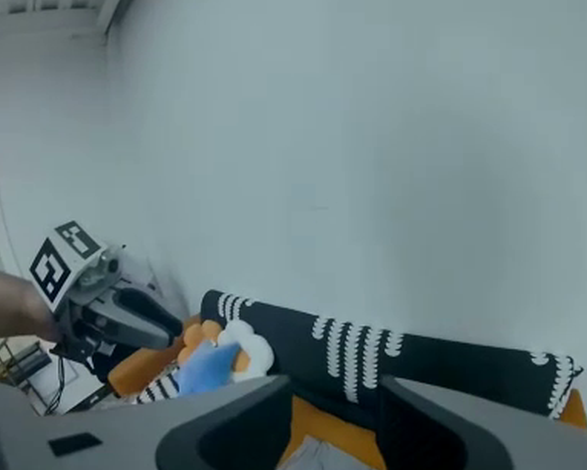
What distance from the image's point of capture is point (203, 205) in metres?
1.053

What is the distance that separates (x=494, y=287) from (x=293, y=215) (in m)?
0.587

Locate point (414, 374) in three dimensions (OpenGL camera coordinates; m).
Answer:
(0.324, -0.385, -0.508)

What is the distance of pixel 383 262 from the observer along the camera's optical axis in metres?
0.571

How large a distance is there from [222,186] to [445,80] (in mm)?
798

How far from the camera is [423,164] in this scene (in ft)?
1.459

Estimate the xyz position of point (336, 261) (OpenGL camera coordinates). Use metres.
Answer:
(0.125, -0.076, -0.669)

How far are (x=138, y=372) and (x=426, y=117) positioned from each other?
56.97 inches

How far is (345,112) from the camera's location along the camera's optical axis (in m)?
0.528

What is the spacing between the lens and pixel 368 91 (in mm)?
477

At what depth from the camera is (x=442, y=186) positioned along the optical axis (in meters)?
0.430

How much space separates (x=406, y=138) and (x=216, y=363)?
0.972 m

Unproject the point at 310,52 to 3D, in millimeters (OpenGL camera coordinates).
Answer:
(25, 477, -538)

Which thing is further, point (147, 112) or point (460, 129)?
point (147, 112)

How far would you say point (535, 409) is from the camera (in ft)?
0.897

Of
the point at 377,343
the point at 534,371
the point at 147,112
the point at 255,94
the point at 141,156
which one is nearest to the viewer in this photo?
the point at 534,371

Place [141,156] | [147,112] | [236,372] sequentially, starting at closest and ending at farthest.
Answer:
[236,372]
[147,112]
[141,156]

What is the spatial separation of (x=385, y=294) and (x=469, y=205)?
1.067 ft

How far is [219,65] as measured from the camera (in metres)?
0.758

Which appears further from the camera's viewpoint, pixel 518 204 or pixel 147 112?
pixel 147 112

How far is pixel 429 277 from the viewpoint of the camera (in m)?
0.498

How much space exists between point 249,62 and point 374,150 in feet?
1.680
